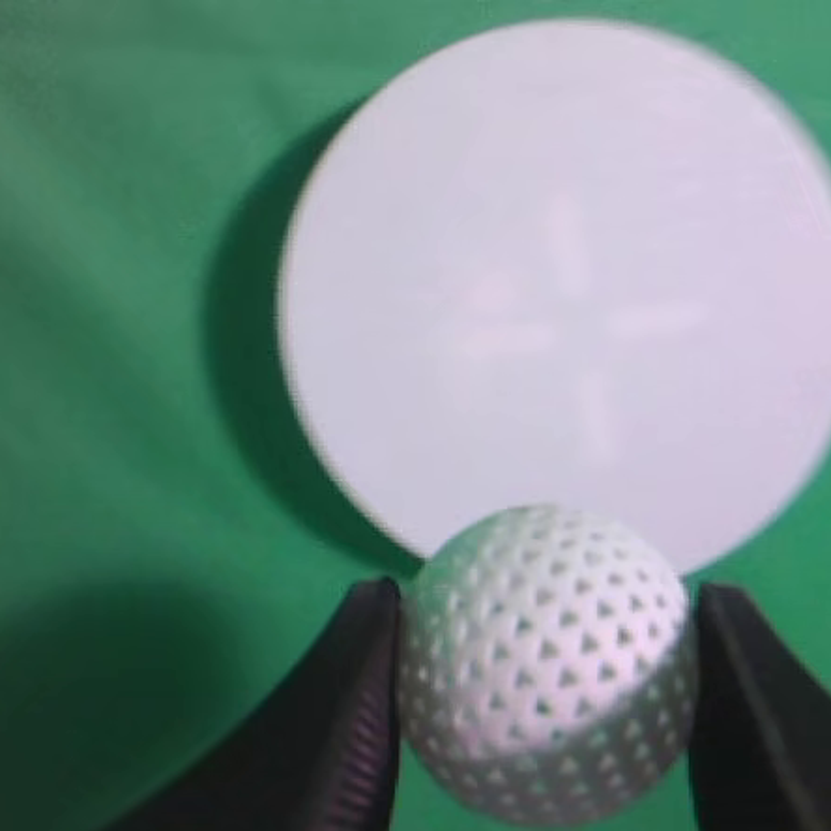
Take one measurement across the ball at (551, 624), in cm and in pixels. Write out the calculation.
Actual size: about 3.7 cm
Endpoints: (537, 825), (560, 508)
Apparent size = sqrt((560 - 537)^2 + (825 - 508)^2) = 318 px
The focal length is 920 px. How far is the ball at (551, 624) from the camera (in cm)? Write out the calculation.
Depth = focal length * actual size / apparent size = 920 * 3.7 / 318 = 10.7 cm
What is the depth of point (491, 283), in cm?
19.2
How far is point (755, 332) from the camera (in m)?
0.20
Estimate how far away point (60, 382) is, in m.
0.21
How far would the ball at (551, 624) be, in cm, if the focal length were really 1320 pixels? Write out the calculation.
Depth = focal length * actual size / apparent size = 1320 * 3.7 / 318 = 15.4 cm
